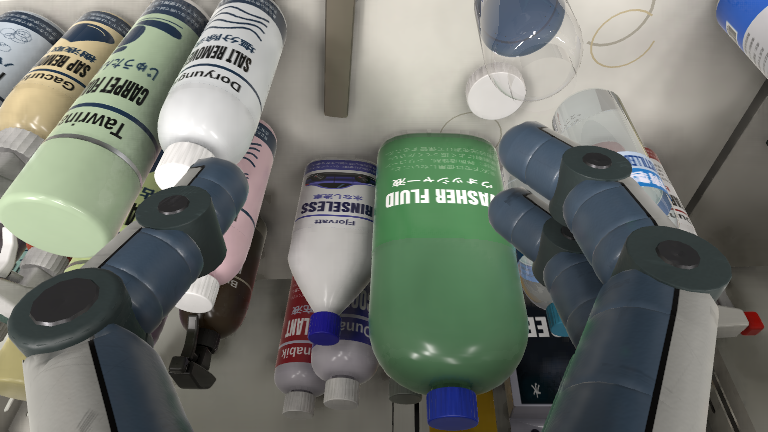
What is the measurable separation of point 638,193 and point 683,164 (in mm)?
502

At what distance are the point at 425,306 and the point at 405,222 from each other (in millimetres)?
84

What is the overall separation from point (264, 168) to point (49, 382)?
1.276 feet

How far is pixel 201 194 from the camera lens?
0.100 meters

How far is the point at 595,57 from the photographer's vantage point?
15.83 inches

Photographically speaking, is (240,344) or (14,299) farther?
(240,344)

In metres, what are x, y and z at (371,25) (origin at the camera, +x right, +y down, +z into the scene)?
(-0.011, -0.162, 0.386)

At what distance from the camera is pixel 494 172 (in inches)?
17.51

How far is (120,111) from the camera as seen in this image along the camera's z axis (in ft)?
0.920

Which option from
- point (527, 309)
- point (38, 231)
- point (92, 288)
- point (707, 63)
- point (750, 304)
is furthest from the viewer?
point (750, 304)

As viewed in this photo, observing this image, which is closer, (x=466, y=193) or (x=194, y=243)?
(x=194, y=243)

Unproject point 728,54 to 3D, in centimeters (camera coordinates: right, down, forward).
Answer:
(30.1, -14.1, 39.6)

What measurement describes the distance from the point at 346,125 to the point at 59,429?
1.407 feet

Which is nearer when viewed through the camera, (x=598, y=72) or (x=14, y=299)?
(x=14, y=299)

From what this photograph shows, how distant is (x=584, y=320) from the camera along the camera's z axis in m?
0.089

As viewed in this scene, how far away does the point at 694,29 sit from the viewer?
38.0 centimetres

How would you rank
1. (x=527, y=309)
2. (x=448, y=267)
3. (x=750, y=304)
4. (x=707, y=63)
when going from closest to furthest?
(x=448, y=267)
(x=707, y=63)
(x=527, y=309)
(x=750, y=304)

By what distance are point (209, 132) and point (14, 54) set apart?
0.217 meters

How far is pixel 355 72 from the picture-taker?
0.421 m

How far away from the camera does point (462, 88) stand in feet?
1.414

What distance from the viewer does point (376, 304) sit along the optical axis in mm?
357

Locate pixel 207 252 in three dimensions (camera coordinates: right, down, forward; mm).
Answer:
(-39, 8, 100)

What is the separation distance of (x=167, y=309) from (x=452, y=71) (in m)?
0.377
